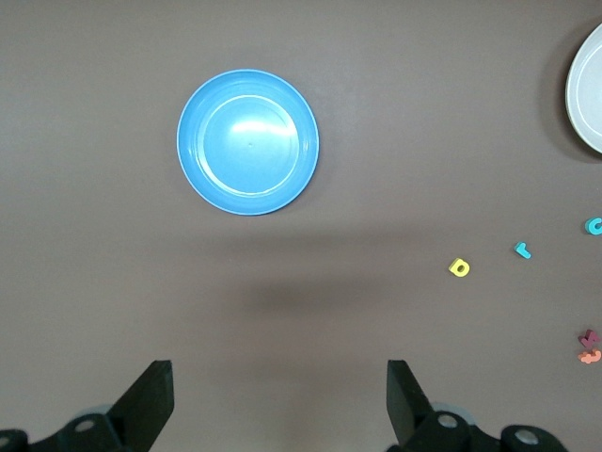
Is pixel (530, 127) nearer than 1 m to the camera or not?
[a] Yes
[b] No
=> a
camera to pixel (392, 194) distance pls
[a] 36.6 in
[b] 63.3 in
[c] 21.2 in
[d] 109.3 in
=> c
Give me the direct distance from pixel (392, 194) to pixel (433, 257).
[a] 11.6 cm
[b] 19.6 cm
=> a
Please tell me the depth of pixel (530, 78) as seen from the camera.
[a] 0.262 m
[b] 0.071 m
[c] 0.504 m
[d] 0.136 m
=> c
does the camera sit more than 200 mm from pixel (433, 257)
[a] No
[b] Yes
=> b
